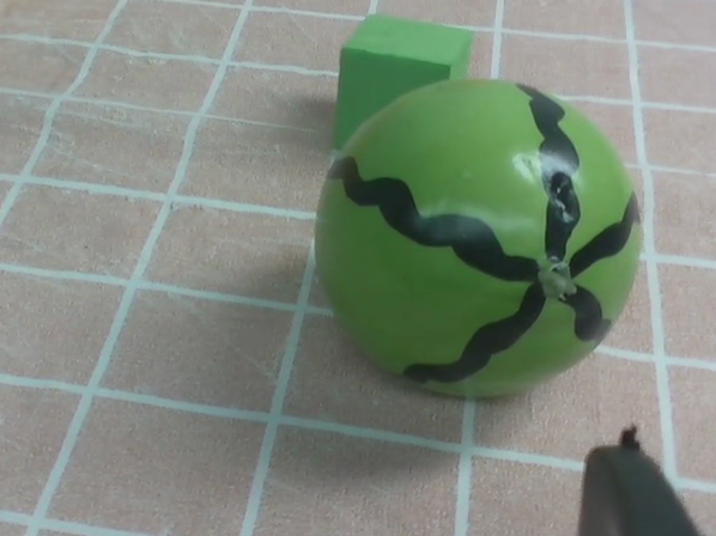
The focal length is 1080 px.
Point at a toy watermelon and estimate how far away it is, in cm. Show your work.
Location: (478, 215)
Edge pixels: (332, 168), (622, 305)
Size in pixels = sqrt((622 - 332)**2 + (305 - 168)**2) = 321 px
True size ~ 7.2 cm
Depth = focal length * true size / size in pixels = 1080 * 7.2 / 321 = 24.2 cm
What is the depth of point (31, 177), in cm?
34.8
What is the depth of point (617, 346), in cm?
28.9
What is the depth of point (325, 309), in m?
0.301
